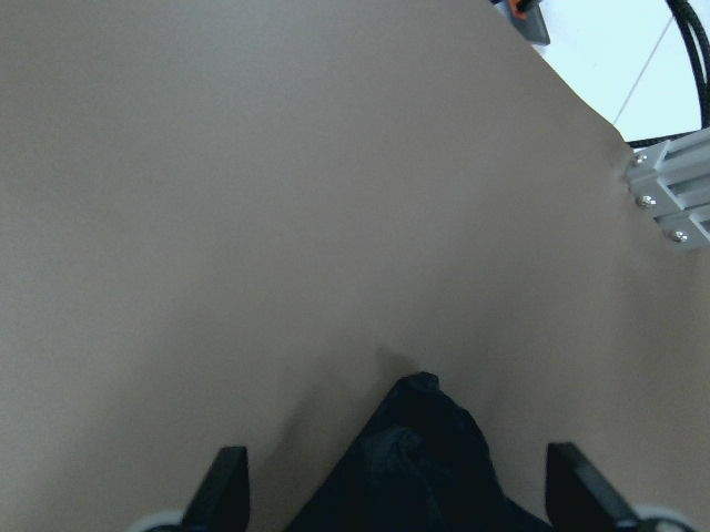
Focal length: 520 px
Q1. Looking at this photo, would you say the point at column 345, row 443 is nearer to the camera than the point at column 701, row 96? Reply YES or NO.
A1. YES

Q2. What's the camera depth reading for the point at column 555, row 297? Use a full sentence.
A2. The distance from the camera to the point at column 555, row 297 is 29.2 centimetres.

Q3. Given the point at column 117, row 325 and the point at column 358, row 220, return the one closer to the camera. Use a full sentence.
A3. Comparing how far the point at column 117, row 325 and the point at column 358, row 220 are from the camera, the nearer is the point at column 117, row 325.

Q4. Need depth of the point at column 584, row 371 from the camera. Use a full sentence.
A4. The point at column 584, row 371 is at a depth of 28.9 centimetres.

Q5. How far is the point at column 627, row 145 from me, looking through this camera? Use a full sentence.
A5. In camera coordinates, the point at column 627, row 145 has a depth of 33.8 centimetres.

